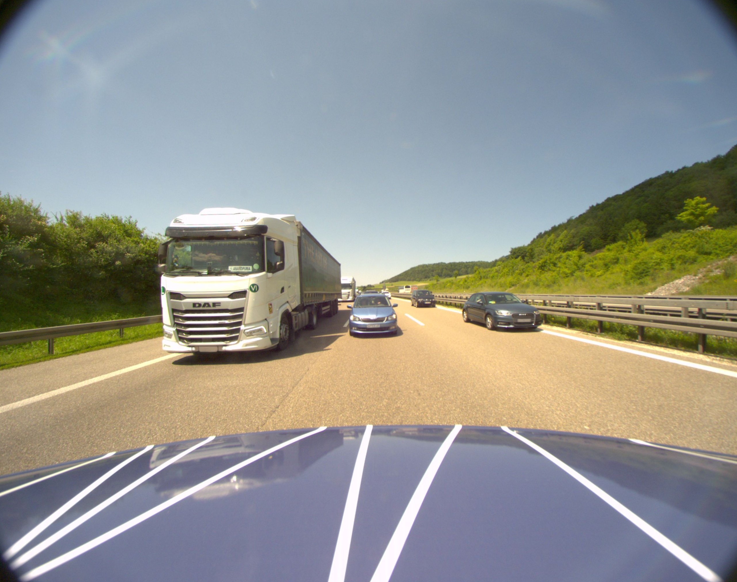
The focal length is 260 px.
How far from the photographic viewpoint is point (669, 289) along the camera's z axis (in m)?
26.9

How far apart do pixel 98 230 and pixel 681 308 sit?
22479 mm

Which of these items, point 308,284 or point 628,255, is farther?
point 628,255

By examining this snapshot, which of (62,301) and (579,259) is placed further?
(579,259)

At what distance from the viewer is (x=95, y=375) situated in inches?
226

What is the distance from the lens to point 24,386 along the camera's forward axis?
509 centimetres

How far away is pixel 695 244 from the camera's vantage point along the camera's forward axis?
96.4 ft

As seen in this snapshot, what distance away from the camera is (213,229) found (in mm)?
5798

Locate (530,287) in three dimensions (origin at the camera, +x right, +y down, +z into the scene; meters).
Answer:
(31.44, -0.71, 50.90)

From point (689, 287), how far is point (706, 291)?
1.12 meters

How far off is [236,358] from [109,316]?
37.6 ft

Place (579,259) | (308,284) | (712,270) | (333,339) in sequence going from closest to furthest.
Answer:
1. (333,339)
2. (308,284)
3. (712,270)
4. (579,259)

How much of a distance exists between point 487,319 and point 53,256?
59.7ft

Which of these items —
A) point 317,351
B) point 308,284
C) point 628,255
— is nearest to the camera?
point 317,351

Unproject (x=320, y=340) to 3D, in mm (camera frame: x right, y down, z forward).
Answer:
(-1683, 1732, 9163)

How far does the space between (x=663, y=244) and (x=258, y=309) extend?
51781 mm

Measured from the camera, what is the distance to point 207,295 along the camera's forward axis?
18.6ft

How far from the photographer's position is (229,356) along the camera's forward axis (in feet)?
18.0

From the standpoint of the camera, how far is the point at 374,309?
31.2ft

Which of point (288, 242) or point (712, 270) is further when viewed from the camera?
point (712, 270)

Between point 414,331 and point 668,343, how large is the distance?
6.93m

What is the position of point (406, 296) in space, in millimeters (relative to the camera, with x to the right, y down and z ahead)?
(7090, 1010, 49961)

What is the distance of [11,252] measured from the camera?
955cm
